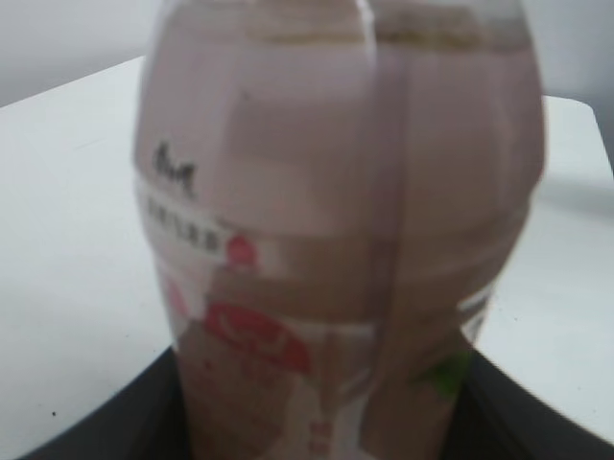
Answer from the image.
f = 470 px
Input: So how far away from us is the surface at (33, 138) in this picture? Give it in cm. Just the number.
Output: 34.0
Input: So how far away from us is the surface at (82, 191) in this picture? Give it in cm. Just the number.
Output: 29.6
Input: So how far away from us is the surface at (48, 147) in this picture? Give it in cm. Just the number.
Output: 33.3
